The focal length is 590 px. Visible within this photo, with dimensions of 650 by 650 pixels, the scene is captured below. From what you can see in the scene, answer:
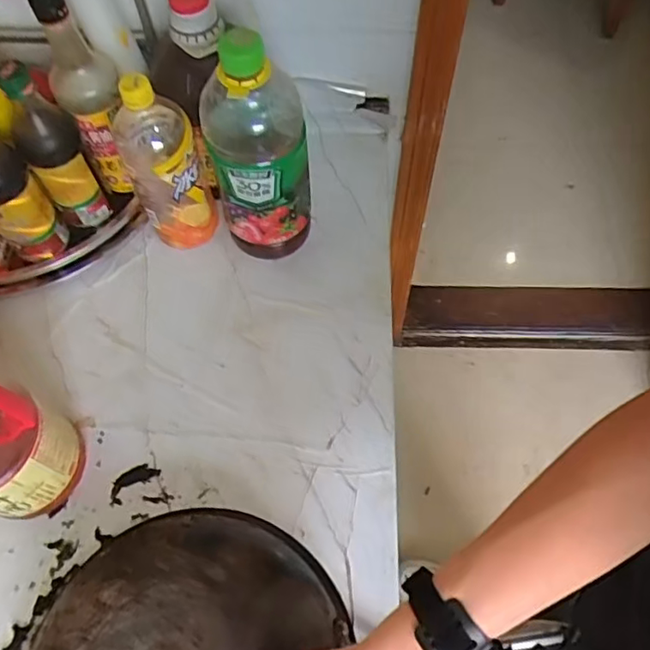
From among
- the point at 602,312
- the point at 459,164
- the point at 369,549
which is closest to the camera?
the point at 369,549

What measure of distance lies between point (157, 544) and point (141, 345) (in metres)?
0.251

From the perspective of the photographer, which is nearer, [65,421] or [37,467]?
[37,467]

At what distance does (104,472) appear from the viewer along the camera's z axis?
63.3 cm

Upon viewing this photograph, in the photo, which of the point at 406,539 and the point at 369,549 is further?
the point at 406,539

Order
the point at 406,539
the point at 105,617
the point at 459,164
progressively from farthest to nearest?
1. the point at 459,164
2. the point at 406,539
3. the point at 105,617

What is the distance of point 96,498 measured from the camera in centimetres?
61.9

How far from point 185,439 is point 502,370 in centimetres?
103.0

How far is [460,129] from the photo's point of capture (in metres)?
1.647

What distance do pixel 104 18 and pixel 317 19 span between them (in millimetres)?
231

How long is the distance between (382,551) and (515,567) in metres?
0.246

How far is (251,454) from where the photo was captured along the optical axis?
639mm

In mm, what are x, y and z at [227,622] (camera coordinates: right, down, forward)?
(-81, 246, 490)

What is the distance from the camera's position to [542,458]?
134.1 cm

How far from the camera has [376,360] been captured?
26.89 inches

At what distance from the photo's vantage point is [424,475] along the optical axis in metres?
1.348

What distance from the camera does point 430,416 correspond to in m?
1.421

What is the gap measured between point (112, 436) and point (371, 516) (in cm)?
29.4

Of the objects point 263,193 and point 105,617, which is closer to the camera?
point 105,617

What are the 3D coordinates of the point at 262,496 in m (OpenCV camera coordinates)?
(-0.065, 0.179, 0.618)

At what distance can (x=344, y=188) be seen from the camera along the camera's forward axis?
2.643 ft

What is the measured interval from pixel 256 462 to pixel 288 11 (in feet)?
1.650

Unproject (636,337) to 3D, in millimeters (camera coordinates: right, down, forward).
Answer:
(781, 31, 1483)
